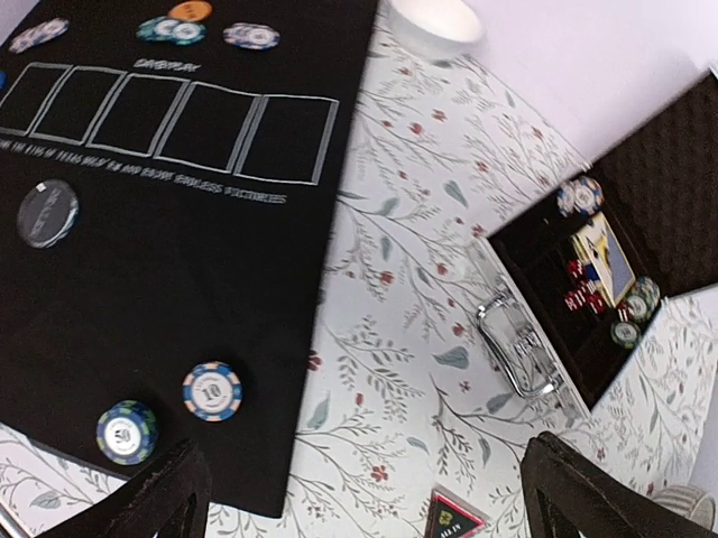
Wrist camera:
Give the depth of point (244, 334) relative to the camera.
(1) 7 centimetres
(2) 14 centimetres
(3) 53 centimetres
(4) 27 centimetres
4

Say how far point (104, 318) is from point (329, 269).
(1) 18 centimetres
(2) 51 centimetres
(3) 36 centimetres
(4) 26 centimetres
1

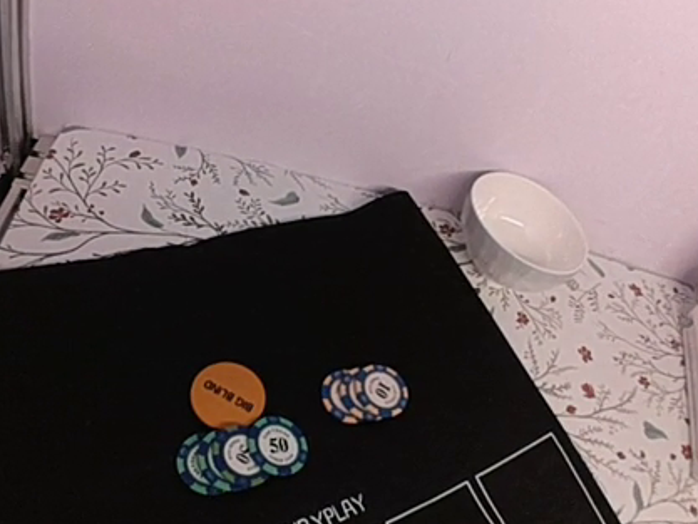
Give the depth of point (104, 270) relative to the camera.
(1) 38 centimetres
(2) 19 centimetres
(3) 10 centimetres
1

Say how far point (176, 255) is from point (104, 270).
(1) 10 centimetres
(2) 6 centimetres
2

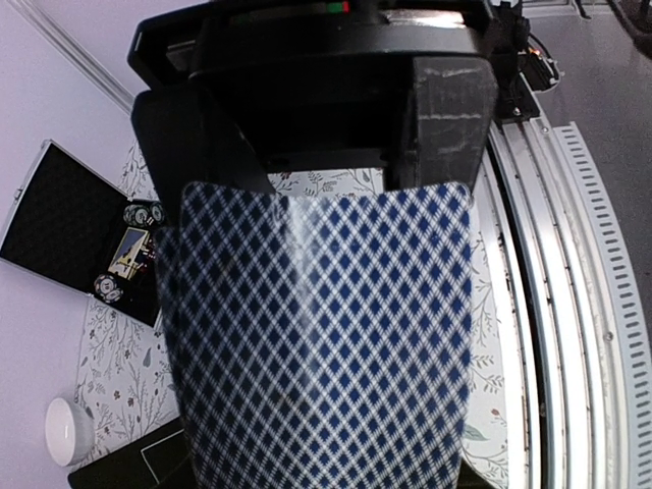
Give the depth of point (78, 163) relative to the camera.
(1) 91 centimetres
(2) 48 centimetres
2

Say how far point (594, 421) is from point (266, 53).
(1) 40 centimetres
(2) 19 centimetres
(3) 9 centimetres
1

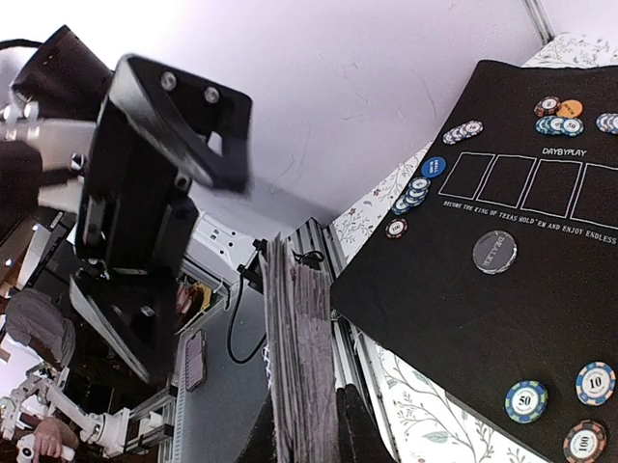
Give the depth of point (75, 105) relative to the camera.
(1) 9 centimetres
(2) 17 centimetres
2

Say how far point (400, 199) is from point (101, 180).
(1) 91 centimetres
(2) 50 centimetres
2

